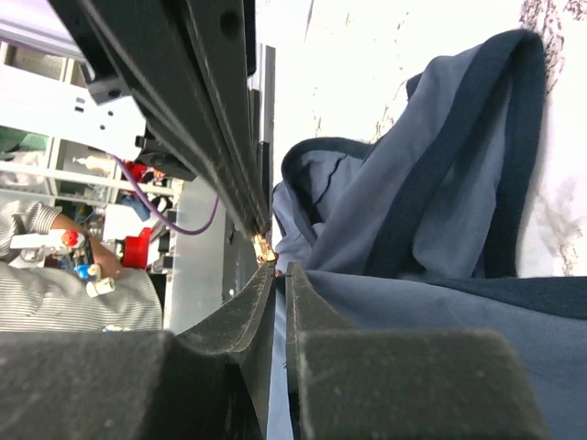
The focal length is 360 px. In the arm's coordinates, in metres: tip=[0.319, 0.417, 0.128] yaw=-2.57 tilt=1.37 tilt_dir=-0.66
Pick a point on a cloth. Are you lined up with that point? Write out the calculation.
Cloth: at (400, 226)
Where the gripper would land if lowered vertically: (347, 275)
Offset right in the picture ≈ 0.018 m
Offset up in the picture ≈ 0.022 m
Picture right, in the arm's axes = (cos(yaw), sin(yaw)) = (cos(-2.57), sin(-2.57)) = (-0.841, -0.541)
Picture up, in the arm's axes = (-sin(yaw), cos(yaw)) = (0.541, -0.841)
Move = offset right * picture right + offset up * picture up = 0.018 * (-0.841, -0.541) + 0.022 * (0.541, -0.841) = (-0.003, -0.028) m
Target = tip + move = (0.319, 0.417) + (-0.003, -0.028) = (0.316, 0.389) m
Distance to move = sqrt((-0.003)^2 + (-0.028)^2) = 0.028 m
Lined up (within 0.02 m)? 0.028 >= 0.02, so no
